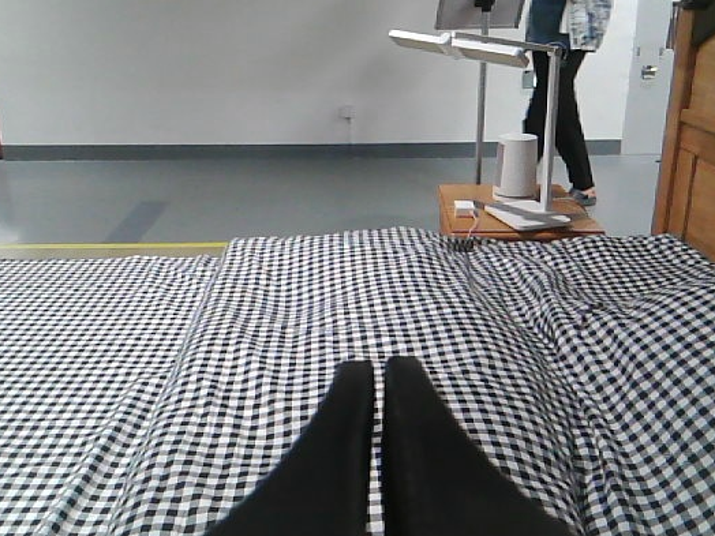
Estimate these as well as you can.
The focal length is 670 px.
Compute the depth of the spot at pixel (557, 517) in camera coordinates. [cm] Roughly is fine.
66 centimeters.
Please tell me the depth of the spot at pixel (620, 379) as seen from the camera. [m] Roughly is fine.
0.90 meters.
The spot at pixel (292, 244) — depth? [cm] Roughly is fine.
143 centimeters.
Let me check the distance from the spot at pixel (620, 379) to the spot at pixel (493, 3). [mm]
1603 millimeters.
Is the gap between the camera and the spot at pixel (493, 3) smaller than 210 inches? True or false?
True.
